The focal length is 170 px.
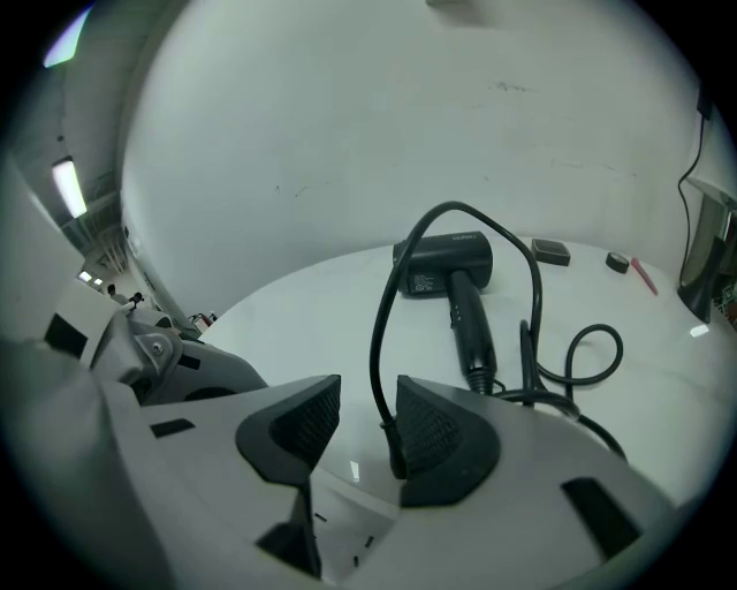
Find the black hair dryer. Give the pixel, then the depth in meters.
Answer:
(443, 263), 0.183 meters

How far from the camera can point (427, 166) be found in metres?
0.292

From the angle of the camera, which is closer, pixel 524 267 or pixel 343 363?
pixel 343 363

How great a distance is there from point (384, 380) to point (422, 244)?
0.495 feet

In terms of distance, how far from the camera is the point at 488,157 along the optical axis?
244 mm

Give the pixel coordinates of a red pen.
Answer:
(643, 275)

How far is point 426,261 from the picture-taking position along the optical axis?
7.39 inches

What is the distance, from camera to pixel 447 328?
16.8 centimetres

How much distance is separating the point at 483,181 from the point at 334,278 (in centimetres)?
36.1

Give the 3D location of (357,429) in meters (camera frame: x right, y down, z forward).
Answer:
(-0.009, 0.103, 0.111)

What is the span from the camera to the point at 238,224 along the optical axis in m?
0.511

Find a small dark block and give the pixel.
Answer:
(552, 250)

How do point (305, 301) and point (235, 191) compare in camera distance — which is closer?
point (305, 301)

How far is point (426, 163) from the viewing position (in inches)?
11.36

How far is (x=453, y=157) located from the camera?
10.50 inches

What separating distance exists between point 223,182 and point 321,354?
66.4 cm

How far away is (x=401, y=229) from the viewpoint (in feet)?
1.275

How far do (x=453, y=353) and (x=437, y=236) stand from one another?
133 mm

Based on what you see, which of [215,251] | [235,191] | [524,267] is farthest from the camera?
[215,251]

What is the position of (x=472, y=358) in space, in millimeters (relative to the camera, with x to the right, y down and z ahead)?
(78, 50, 115)
